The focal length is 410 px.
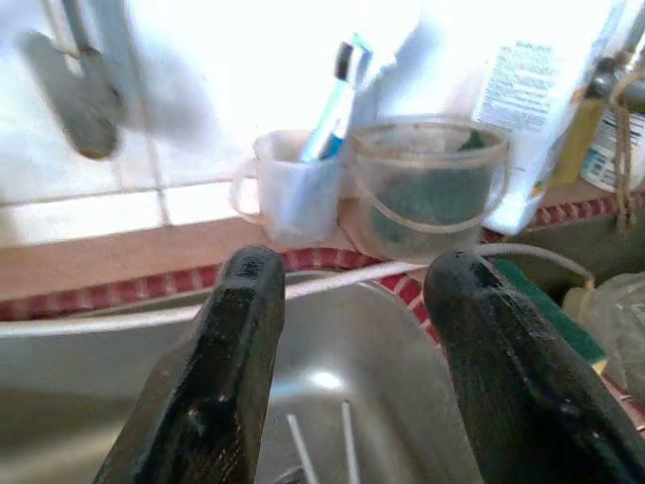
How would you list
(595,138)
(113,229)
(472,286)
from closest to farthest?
(472,286)
(113,229)
(595,138)

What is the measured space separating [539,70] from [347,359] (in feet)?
0.925

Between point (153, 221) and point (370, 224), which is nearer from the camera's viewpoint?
point (370, 224)

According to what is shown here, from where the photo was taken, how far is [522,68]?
30.2 centimetres

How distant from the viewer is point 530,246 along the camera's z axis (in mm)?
368

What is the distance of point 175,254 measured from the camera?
1.077ft

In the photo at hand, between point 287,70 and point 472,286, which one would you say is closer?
point 472,286

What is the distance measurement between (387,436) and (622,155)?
0.381m

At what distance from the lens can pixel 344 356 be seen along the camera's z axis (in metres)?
0.367

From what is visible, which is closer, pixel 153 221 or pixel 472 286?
pixel 472 286

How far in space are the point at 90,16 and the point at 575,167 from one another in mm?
477

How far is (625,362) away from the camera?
1.255 ft

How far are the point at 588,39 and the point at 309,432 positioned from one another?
14.94 inches

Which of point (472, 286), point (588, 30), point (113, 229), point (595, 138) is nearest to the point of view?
point (472, 286)

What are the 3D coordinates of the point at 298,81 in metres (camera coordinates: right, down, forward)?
(-0.021, -0.129, 0.325)

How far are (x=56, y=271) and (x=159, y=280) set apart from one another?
0.260ft

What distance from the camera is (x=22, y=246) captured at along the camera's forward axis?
12.70 inches

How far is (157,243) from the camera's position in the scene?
1.106ft

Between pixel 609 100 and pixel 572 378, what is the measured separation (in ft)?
1.515

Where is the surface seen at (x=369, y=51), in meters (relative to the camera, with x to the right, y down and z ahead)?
(0.028, -0.118, 0.251)

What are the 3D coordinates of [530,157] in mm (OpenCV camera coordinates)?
(168, -68, 327)

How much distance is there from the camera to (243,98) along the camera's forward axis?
31.8cm

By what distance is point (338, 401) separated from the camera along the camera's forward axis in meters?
0.382
